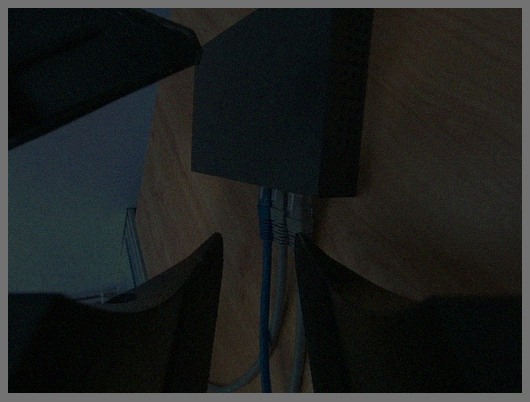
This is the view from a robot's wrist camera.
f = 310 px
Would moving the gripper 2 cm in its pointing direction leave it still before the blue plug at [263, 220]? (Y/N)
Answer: Y.
